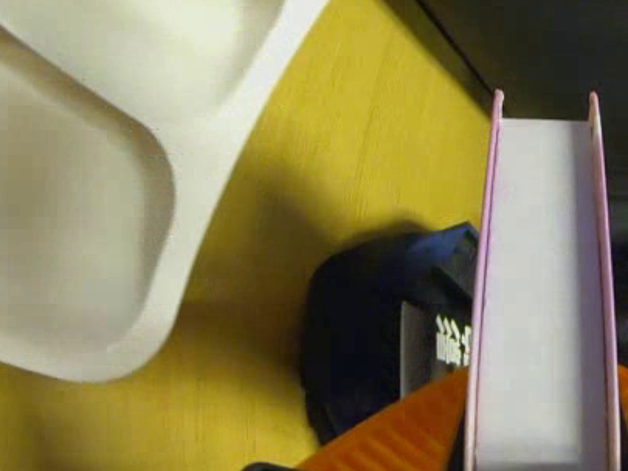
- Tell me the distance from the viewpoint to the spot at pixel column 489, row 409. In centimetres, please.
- 10.5 cm.
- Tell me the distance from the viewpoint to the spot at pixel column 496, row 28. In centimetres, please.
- 37.8 cm.
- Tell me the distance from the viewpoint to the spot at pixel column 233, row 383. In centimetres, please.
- 31.3 cm.
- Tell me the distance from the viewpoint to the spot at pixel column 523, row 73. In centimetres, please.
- 44.2 cm.
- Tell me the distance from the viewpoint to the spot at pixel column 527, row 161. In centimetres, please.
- 13.3 cm.
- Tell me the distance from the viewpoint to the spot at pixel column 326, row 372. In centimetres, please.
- 31.0 cm.
